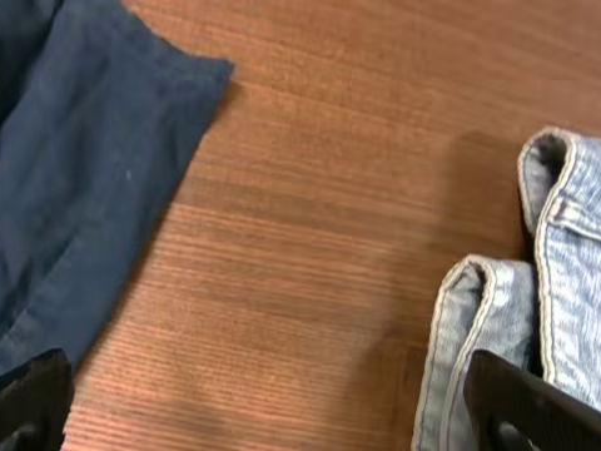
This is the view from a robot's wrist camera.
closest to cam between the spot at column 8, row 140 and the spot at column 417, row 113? The spot at column 8, row 140, by the look of it.
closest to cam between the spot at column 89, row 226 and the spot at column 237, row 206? The spot at column 89, row 226, by the look of it.
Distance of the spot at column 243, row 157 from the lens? The camera is 189mm from the spot at column 243, row 157.
